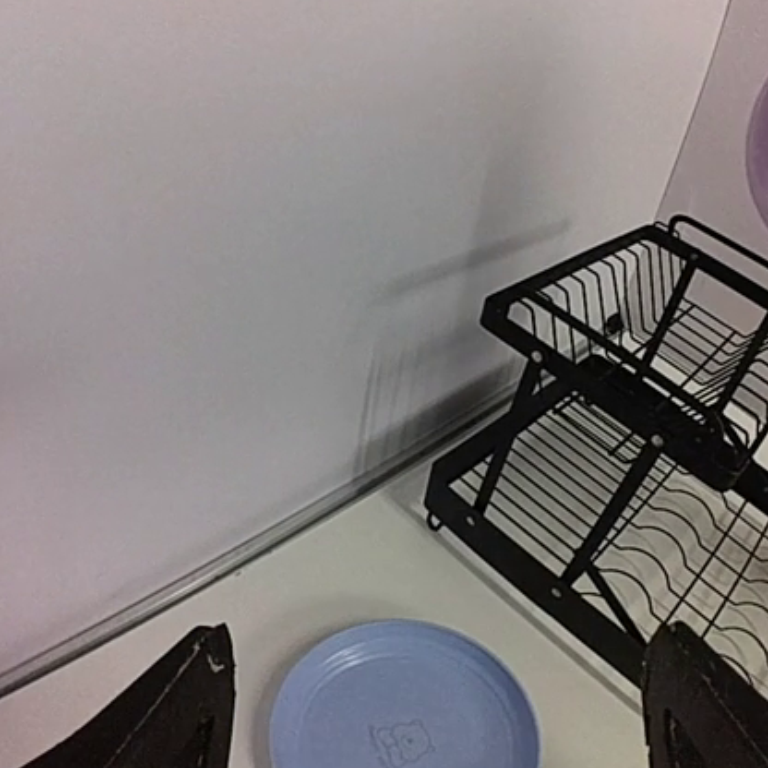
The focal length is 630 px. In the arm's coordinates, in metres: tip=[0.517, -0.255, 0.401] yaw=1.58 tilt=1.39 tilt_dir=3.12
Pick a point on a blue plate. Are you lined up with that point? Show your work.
Blue plate: at (394, 708)
Spot straight below the gripper: below the image
Gap right in the image ≈ 0.030 m
Gap up in the image ≈ 0.139 m
Image right, in the arm's axes = (cos(yaw), sin(yaw)) = (cos(1.58), sin(1.58)) = (-0.009, 1.000)
Image up, in the arm's axes = (-sin(yaw), cos(yaw)) = (-1.000, -0.009)
Move = gap right × image right + gap up × image up = 0.030 × (-0.009, 1.000) + 0.139 × (-1.000, -0.009) = (-0.139, 0.029) m
Goal = tip + move = (0.517, -0.255) + (-0.139, 0.029) = (0.378, -0.226) m
Length of the move = √((-0.139)² + 0.029²) = 0.142 m
Lined up (within 0.02 m)? 0.142 ≥ 0.02, so no
